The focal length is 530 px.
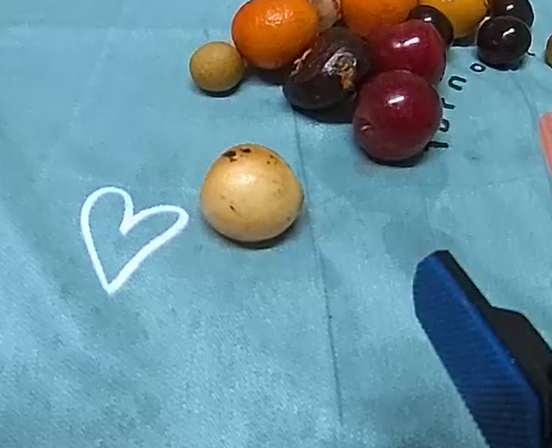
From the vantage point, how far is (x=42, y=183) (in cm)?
21.2

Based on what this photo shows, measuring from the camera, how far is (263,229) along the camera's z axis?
0.190 m

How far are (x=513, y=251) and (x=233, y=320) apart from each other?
112mm

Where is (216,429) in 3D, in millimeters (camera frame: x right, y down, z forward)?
(-17, 66, 159)

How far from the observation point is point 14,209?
0.201 m

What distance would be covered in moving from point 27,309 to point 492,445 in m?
0.158

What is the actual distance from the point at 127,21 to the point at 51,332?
200mm

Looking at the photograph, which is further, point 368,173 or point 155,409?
point 368,173

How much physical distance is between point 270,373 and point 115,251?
75 mm

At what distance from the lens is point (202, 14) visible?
0.969ft

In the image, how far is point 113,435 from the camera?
15.4 cm

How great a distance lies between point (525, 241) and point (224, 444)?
0.138 m

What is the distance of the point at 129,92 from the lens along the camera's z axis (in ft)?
0.834

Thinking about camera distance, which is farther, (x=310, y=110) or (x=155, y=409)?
(x=310, y=110)

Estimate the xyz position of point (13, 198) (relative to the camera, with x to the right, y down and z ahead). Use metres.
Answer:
(-0.110, -0.007, 0.204)

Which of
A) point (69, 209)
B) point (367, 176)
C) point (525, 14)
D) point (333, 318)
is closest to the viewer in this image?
point (333, 318)

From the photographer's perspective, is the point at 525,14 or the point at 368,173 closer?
the point at 368,173

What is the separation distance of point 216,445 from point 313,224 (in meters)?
0.093

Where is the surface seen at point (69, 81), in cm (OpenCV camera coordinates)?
(-11.0, -7.3, 25.7)

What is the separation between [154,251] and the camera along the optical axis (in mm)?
197

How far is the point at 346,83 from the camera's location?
0.224 meters

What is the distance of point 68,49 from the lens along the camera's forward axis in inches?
10.77

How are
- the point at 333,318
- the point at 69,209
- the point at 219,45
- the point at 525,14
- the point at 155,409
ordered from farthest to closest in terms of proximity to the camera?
the point at 525,14 → the point at 219,45 → the point at 69,209 → the point at 333,318 → the point at 155,409
